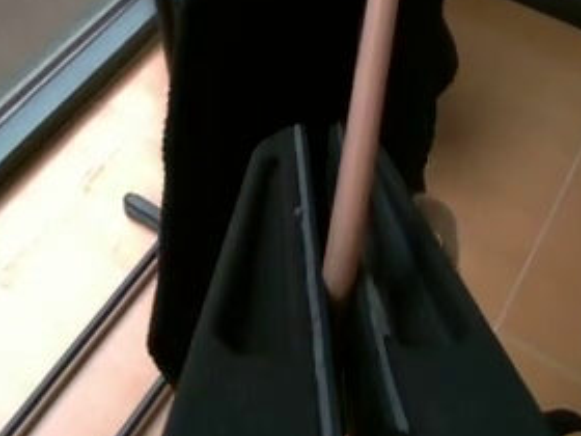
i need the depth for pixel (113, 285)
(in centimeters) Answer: 135 centimeters
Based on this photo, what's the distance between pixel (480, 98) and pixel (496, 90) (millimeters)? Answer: 51 millimeters
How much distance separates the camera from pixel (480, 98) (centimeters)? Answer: 155 centimeters
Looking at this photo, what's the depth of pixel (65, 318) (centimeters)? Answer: 131 centimeters
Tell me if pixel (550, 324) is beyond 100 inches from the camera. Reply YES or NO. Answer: NO
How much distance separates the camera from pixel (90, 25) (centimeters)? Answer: 157 centimeters
